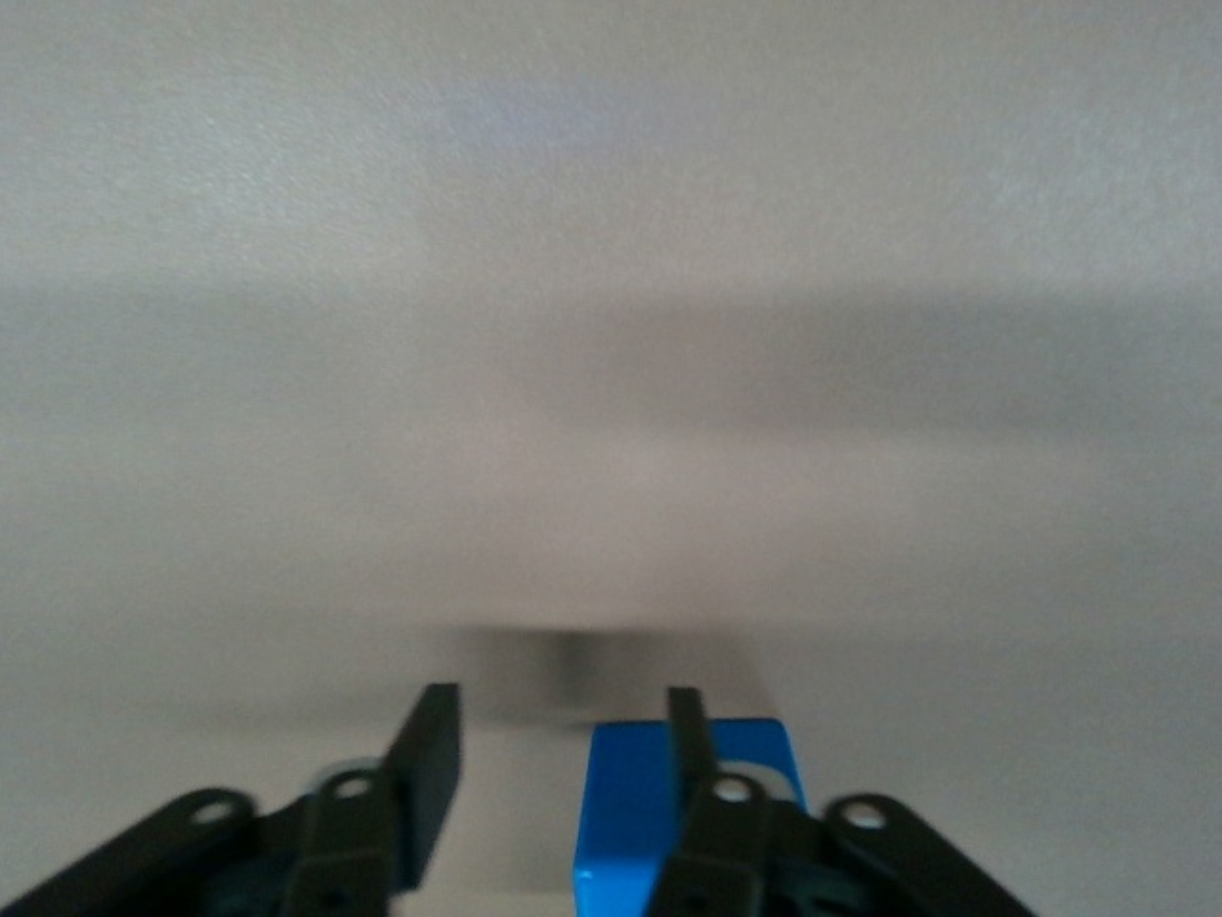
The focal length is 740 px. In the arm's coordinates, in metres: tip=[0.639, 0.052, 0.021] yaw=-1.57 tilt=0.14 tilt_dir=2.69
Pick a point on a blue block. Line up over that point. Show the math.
Blue block: at (631, 807)
Going straight down, the gripper lands at: (578, 673)
Gap right in the picture ~ 0.014 m
Gap up in the picture ~ -0.017 m
Picture right, in the arm's axes = (cos(yaw), sin(yaw)) = (cos(-1.57), sin(-1.57)) = (0.001, -1.000)
Picture up, in the arm's axes = (-sin(yaw), cos(yaw)) = (1.000, 0.001)
Move = gap right * picture right + gap up * picture up = 0.014 * (0.001, -1.000) + (-0.017) * (1.000, 0.001) = (-0.017, -0.014) m
New position = tip + move = (0.639, 0.052) + (-0.017, -0.014) = (0.622, 0.038) m
Length of the move = sqrt((-0.017)**2 + (-0.014)**2) = 0.022 m
Lined up to begin with (within 0.02 m)? 0.022 >= 0.02, so no
